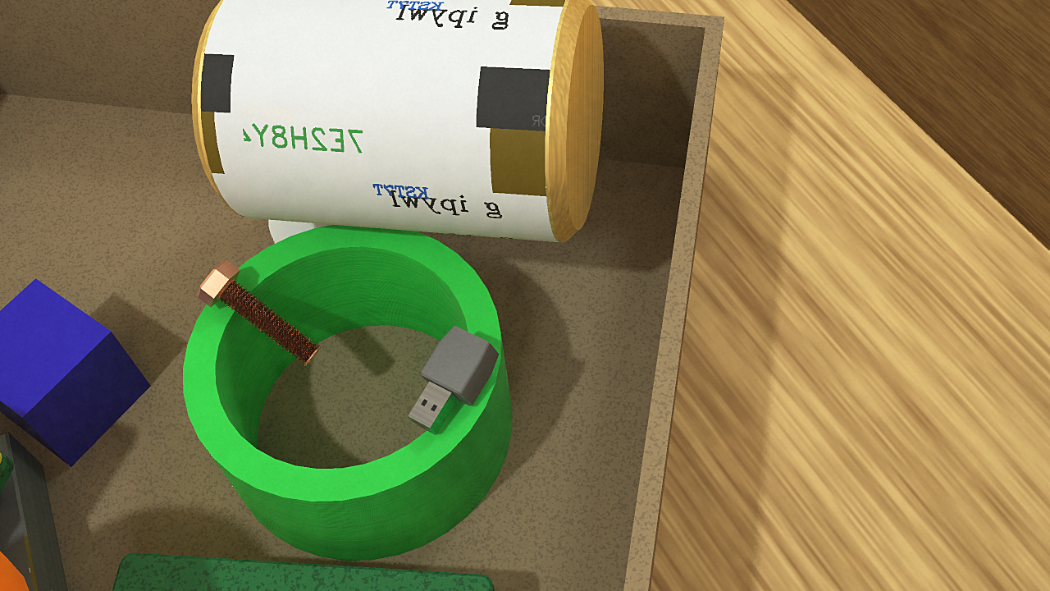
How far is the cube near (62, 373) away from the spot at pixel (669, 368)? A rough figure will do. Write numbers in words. one hundred ninety millimetres
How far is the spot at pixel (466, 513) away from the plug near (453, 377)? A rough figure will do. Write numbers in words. sixty millimetres
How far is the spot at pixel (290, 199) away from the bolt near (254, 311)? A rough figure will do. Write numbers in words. thirty-six millimetres
